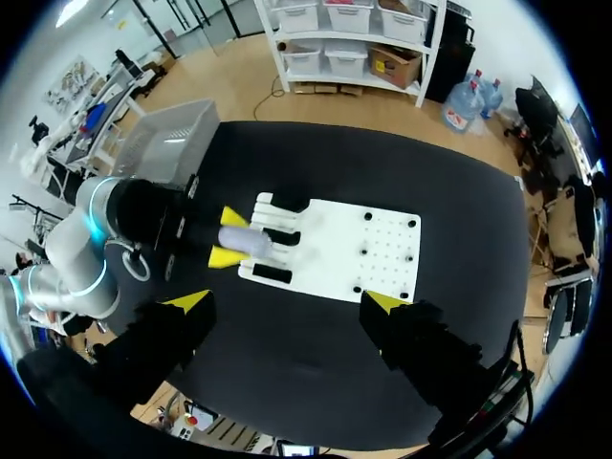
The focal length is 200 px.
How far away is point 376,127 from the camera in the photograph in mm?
1245

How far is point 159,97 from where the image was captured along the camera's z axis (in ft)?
6.636

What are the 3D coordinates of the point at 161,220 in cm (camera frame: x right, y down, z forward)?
(-15.6, -0.3, 20.0)

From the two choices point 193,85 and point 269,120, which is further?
point 193,85

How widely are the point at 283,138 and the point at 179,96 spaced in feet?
8.125

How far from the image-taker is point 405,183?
332 millimetres

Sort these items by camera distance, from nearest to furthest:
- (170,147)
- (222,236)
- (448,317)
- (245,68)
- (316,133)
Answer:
(222,236)
(448,317)
(316,133)
(170,147)
(245,68)

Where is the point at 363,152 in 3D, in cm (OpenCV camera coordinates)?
(13.7, -13.9, 36.5)

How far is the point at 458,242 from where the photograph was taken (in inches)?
11.02

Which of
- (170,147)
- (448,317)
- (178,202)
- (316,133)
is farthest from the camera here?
(170,147)

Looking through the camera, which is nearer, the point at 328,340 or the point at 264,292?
the point at 328,340

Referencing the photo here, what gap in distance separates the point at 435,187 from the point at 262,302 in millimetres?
383

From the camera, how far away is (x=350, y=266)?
30.4 centimetres

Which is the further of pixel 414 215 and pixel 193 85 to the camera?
pixel 193 85

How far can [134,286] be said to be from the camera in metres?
0.374

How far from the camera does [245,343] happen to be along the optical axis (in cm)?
30.2

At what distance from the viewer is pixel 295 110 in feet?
4.616

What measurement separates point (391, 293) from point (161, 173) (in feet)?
1.991

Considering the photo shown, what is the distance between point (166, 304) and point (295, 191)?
1.031 feet

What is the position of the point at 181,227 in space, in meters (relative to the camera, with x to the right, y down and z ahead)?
(-0.133, 0.005, 0.213)

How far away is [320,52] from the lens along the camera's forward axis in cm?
110.4

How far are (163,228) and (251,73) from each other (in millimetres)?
2227

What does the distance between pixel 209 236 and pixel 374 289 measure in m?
0.313
